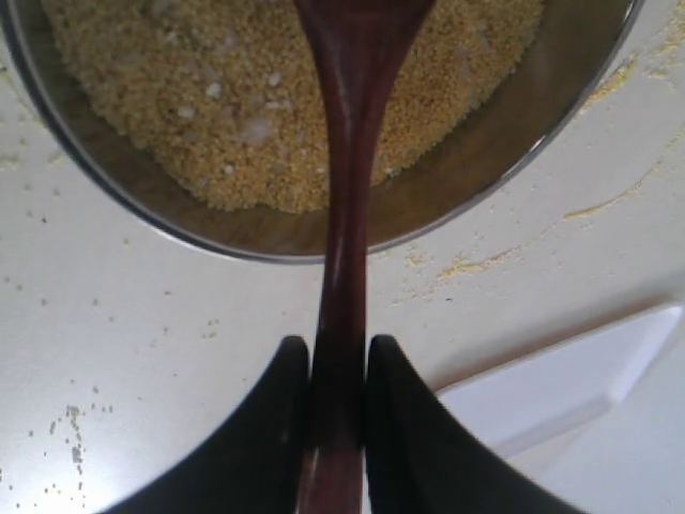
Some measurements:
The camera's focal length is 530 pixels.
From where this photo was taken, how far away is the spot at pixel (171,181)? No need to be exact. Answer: 5 inches.
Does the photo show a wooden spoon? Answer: Yes.
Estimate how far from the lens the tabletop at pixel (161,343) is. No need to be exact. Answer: 10 inches.
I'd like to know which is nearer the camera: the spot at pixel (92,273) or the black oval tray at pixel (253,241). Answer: I don't see a black oval tray.
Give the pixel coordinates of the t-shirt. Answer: I don't see any t-shirt in this image.
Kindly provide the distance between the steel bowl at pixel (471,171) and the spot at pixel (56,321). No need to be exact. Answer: 7 inches.
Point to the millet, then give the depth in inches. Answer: (214,96), 5 inches
